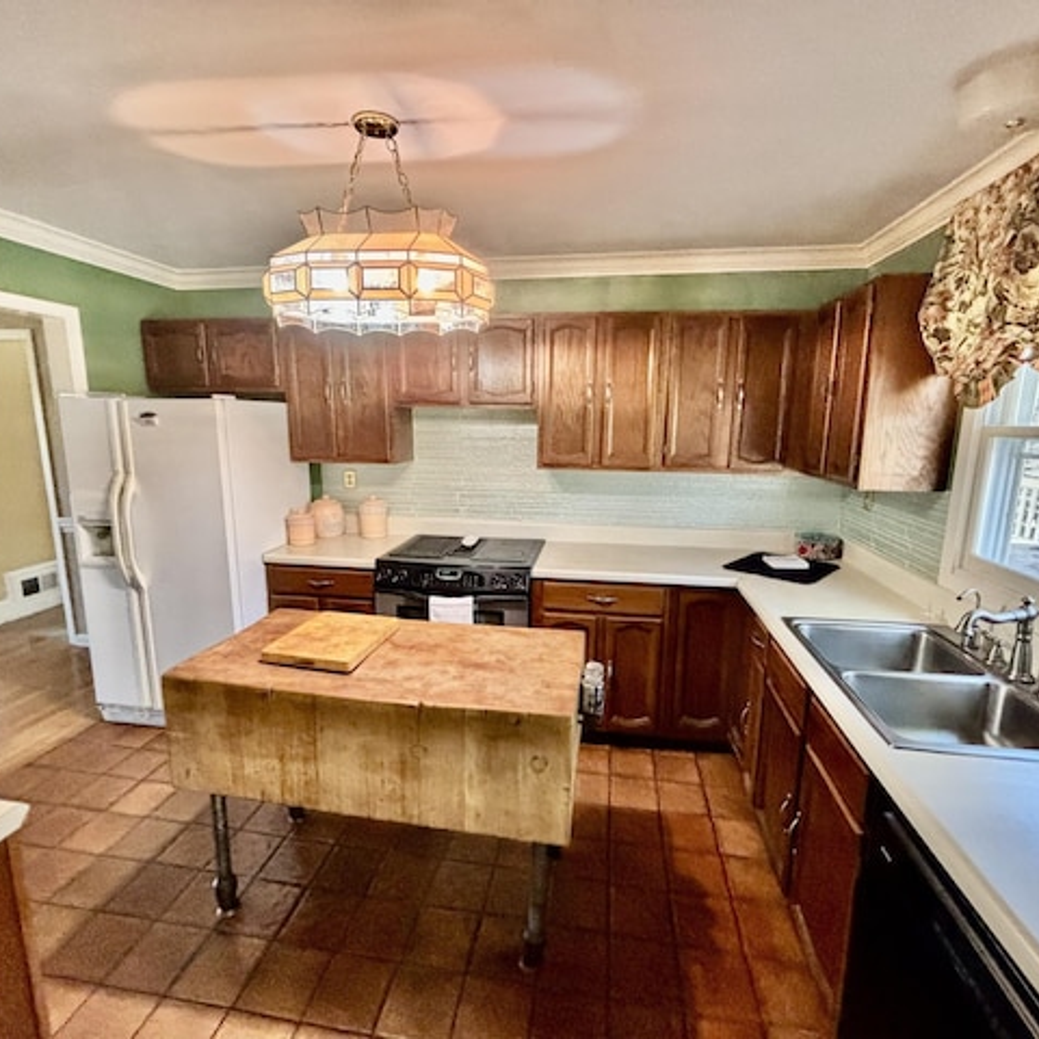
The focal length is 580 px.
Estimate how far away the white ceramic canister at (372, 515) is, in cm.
349.8
